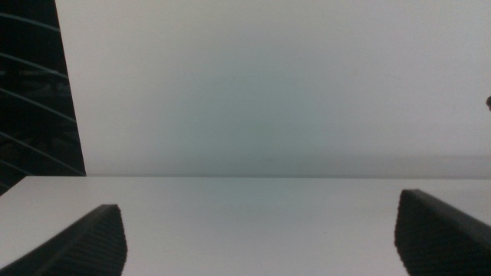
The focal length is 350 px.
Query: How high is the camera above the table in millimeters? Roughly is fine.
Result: 287 millimetres
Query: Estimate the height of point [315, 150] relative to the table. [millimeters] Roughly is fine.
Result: 32 millimetres
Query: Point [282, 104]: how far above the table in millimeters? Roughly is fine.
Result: 122 millimetres
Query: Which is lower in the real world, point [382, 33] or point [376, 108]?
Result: point [376, 108]
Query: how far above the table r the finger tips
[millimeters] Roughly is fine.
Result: 215 millimetres
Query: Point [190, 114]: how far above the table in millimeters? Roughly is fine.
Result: 102 millimetres
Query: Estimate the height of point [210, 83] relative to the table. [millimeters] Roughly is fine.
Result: 159 millimetres
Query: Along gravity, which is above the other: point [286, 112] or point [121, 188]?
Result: point [286, 112]
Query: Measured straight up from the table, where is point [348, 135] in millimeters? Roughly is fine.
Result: 64 millimetres
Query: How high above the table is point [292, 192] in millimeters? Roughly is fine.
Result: 0 millimetres
